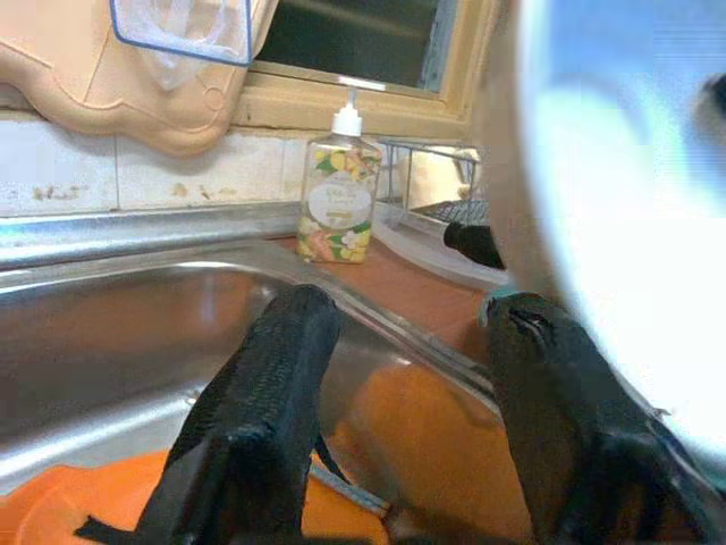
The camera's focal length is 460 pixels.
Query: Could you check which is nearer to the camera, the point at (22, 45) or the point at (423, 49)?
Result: the point at (22, 45)
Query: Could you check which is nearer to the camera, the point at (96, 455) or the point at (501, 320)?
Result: the point at (501, 320)
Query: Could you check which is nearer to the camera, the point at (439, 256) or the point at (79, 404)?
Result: the point at (79, 404)
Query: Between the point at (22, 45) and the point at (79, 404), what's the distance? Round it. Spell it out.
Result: twenty-nine centimetres
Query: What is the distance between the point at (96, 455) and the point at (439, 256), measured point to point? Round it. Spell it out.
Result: thirty-seven centimetres
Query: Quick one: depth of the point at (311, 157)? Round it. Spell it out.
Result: forty-five centimetres
